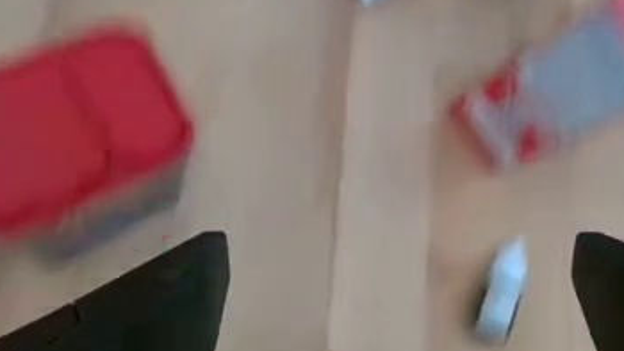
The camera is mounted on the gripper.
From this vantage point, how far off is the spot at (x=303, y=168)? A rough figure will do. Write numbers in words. Twenty-seven centimetres
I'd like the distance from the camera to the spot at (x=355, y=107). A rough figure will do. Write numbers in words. Twenty-eight centimetres
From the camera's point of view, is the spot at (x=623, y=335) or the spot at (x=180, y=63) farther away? The spot at (x=180, y=63)
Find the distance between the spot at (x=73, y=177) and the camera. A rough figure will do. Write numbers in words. Sixteen centimetres
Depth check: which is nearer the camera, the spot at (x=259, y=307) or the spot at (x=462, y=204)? The spot at (x=259, y=307)
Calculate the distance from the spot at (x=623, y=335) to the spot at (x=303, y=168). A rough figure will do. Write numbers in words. Nineteen centimetres
